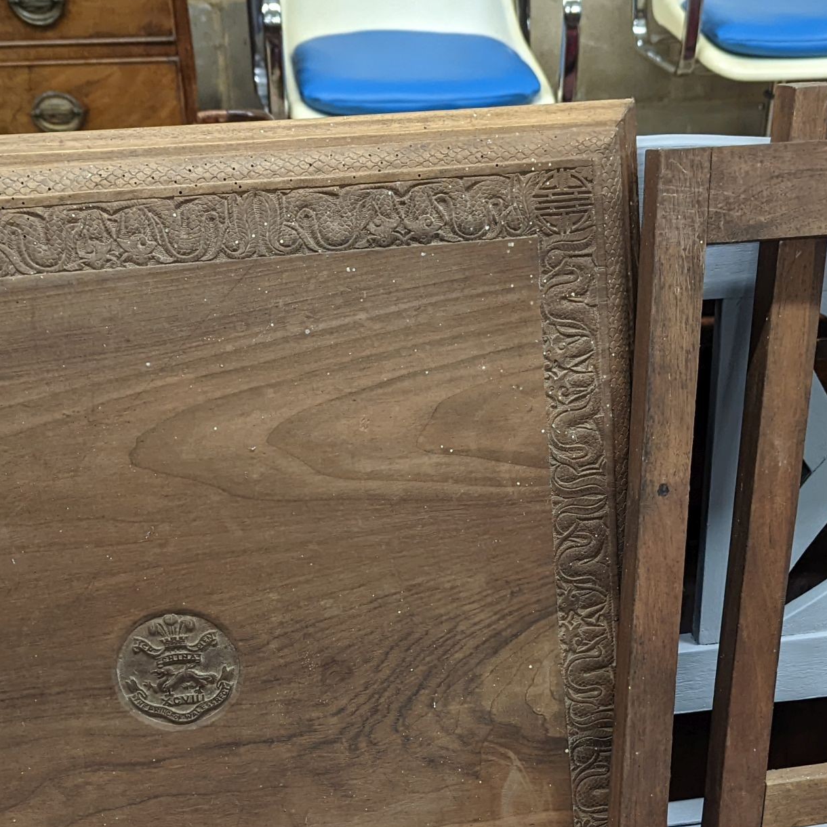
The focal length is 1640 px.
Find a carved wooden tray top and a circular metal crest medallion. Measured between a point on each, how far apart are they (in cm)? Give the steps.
Carved wooden tray top: at (108, 585), depth ≈ 98.1 cm
Circular metal crest medallion: at (177, 670), depth ≈ 100.7 cm
Difference across the image ≈ 6.3 cm
Depth difference = 100.7 − 98.1 = 2.6 cm
Total distance = √(difference across the image² + depth difference²) = √(6.3² + 2.6²) = 6.8 cm
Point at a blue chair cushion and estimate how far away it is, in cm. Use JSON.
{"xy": [411, 72], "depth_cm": 220.0}
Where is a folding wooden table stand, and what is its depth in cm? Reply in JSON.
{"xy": [760, 560], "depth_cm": 99.6}
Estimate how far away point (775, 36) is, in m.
2.366
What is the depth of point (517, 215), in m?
0.960
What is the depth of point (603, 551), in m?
1.043
